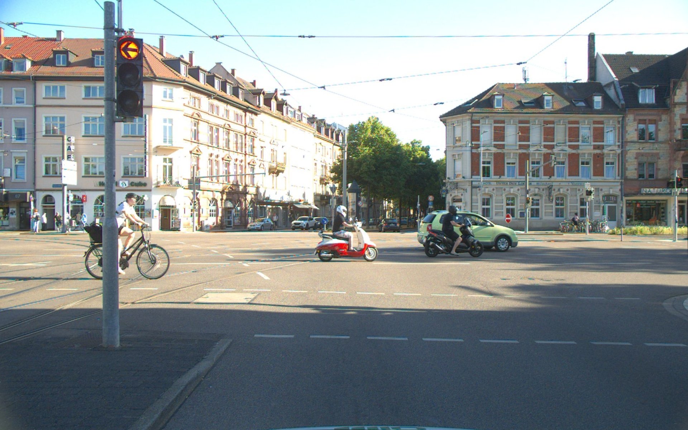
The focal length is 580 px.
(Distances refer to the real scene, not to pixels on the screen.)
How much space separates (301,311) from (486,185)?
51.3 meters

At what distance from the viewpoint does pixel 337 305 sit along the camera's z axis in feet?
29.9

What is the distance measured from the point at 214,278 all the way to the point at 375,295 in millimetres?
3928

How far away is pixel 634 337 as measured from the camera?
24.2 feet

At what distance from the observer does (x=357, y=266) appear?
1582cm

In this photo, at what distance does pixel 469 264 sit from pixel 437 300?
22.2 feet

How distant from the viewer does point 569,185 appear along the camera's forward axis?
5801 cm

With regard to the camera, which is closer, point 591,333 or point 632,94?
point 591,333

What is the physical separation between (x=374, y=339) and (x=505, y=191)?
5322 centimetres

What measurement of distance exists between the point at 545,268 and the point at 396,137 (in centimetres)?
5519

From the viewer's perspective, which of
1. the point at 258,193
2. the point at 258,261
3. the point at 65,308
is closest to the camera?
the point at 65,308

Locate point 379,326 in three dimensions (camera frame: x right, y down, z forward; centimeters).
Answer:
(39, 146, 769)

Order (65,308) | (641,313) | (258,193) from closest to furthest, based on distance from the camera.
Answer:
1. (65,308)
2. (641,313)
3. (258,193)

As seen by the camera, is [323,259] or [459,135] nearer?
[323,259]

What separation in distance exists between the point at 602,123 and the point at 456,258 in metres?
46.5

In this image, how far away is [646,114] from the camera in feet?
191

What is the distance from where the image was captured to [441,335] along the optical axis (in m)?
7.27

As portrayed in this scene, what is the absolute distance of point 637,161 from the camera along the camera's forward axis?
58202 mm

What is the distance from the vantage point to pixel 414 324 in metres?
7.87

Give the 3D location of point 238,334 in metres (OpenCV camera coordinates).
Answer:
(-1.35, 1.42, 7.02)

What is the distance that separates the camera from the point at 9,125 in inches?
2240

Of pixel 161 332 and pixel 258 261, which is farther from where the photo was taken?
pixel 258 261

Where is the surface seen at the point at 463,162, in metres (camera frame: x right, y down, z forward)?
(11.53, -4.69, 58.40)
